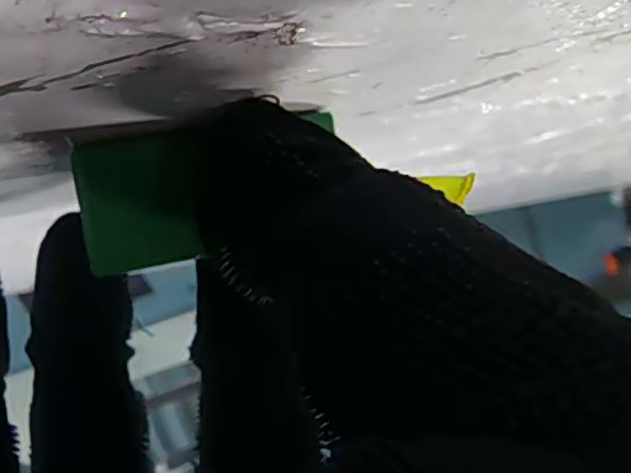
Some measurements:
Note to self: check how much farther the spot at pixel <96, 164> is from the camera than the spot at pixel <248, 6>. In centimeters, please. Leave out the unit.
2.9
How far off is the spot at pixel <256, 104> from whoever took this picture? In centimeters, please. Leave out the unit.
9.5
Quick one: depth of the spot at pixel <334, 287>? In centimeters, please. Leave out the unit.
7.2
